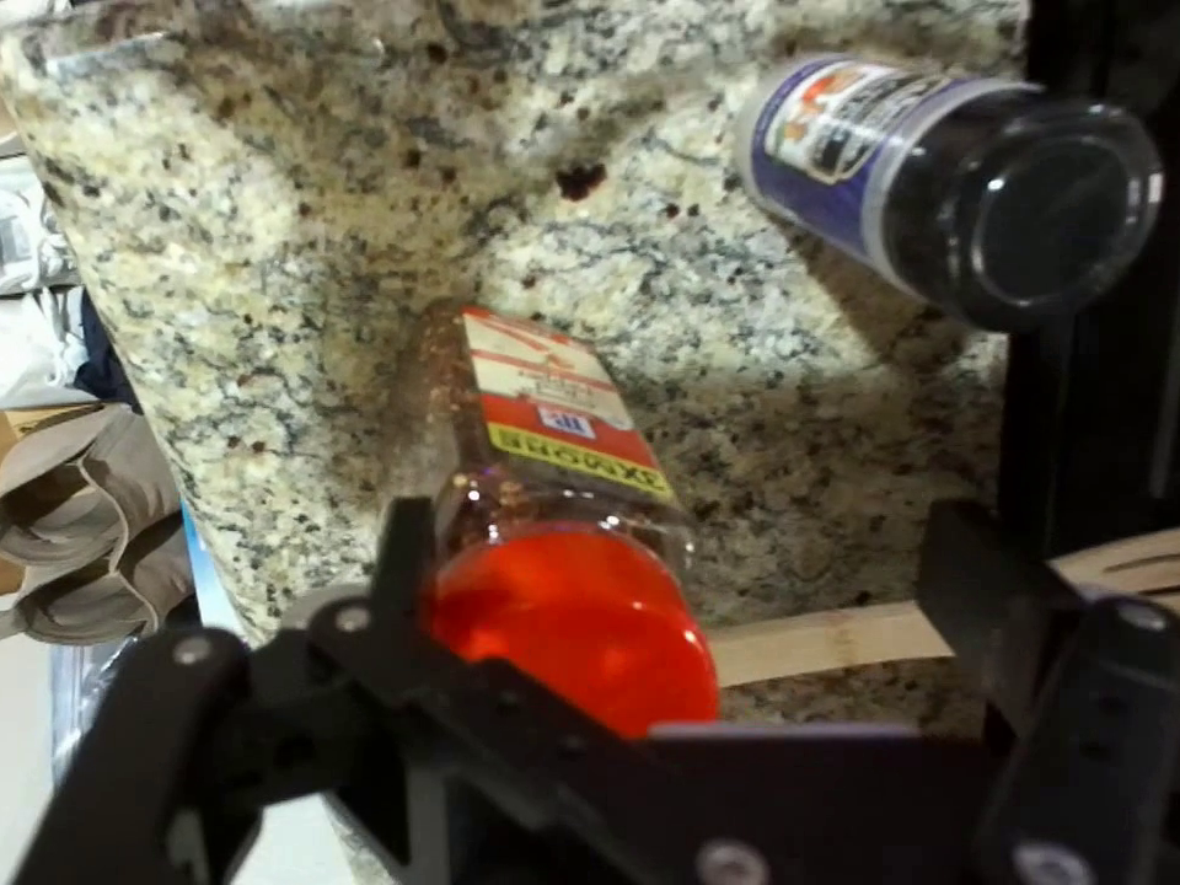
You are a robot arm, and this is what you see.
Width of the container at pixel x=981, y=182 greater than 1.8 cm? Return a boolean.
True
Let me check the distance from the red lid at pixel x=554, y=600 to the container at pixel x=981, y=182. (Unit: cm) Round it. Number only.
11
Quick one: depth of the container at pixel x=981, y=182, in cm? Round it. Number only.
16
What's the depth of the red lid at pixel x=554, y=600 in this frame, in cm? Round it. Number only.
14
